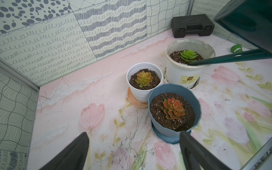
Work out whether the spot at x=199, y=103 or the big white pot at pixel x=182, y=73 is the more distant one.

big white pot at pixel x=182, y=73

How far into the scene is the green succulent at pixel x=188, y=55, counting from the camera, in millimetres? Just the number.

372

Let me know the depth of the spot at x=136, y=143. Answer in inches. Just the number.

13.1

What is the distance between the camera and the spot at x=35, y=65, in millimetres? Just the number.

507

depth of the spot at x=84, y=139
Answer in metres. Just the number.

0.088

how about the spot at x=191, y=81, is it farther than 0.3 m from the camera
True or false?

True.

